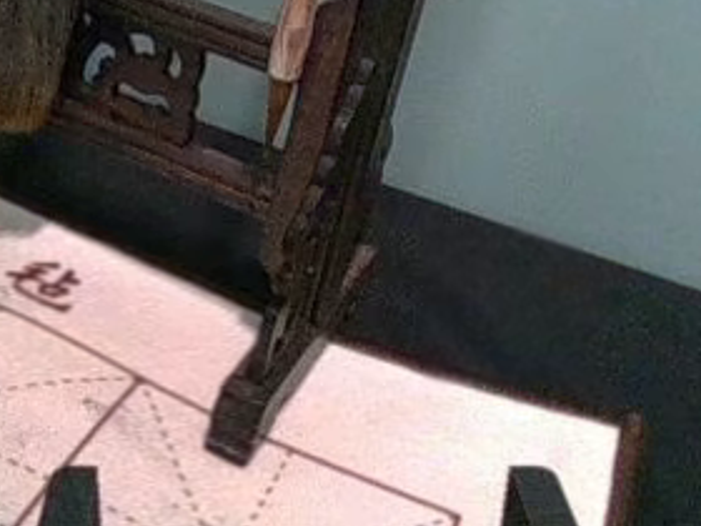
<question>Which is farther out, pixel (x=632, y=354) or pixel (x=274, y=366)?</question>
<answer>pixel (x=632, y=354)</answer>
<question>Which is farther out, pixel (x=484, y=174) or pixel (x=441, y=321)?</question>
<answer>pixel (x=484, y=174)</answer>
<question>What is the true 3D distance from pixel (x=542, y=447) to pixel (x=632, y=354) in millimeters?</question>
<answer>70</answer>
